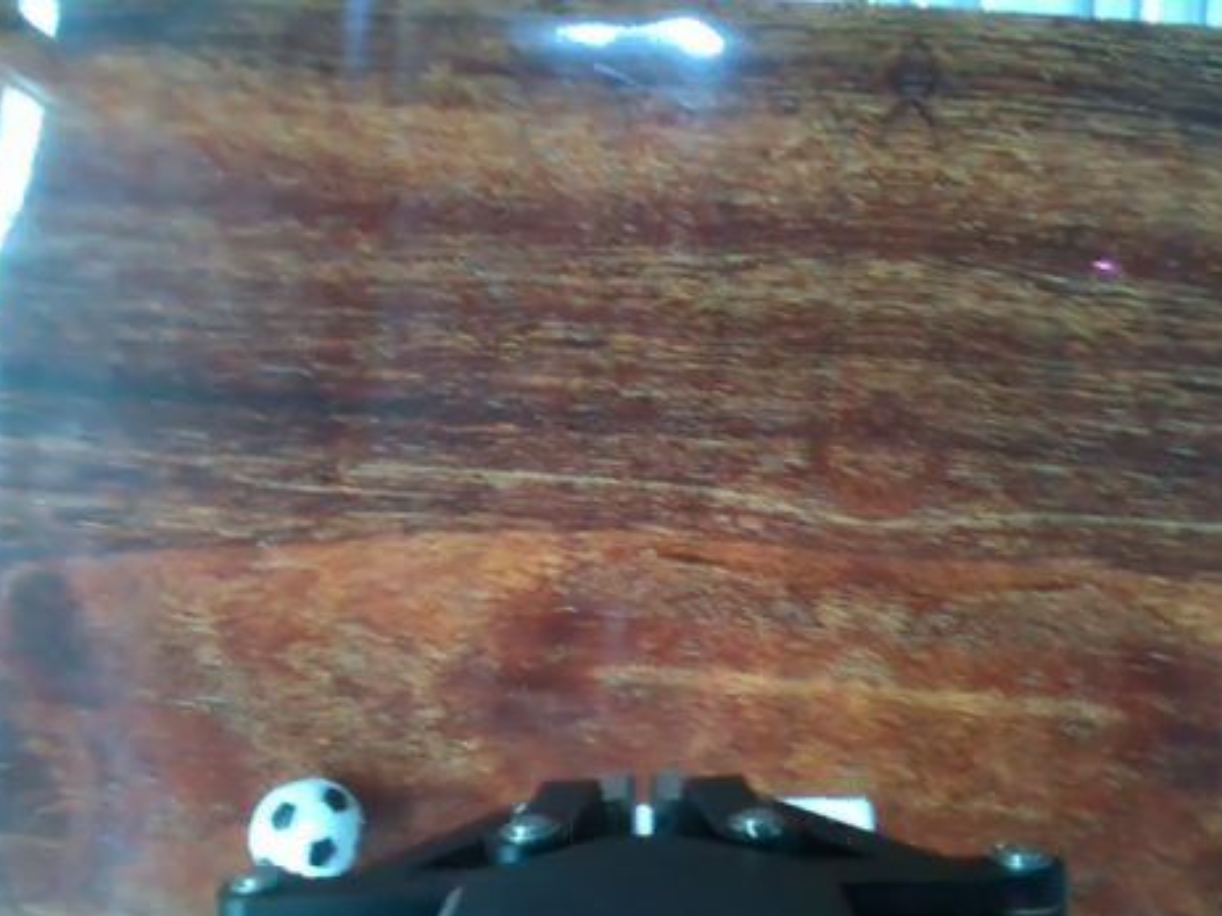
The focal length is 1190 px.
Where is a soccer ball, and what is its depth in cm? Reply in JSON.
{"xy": [307, 817], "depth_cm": 39.6}
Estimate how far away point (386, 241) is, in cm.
42.4
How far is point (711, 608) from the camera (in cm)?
42.6
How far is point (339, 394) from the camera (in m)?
0.426
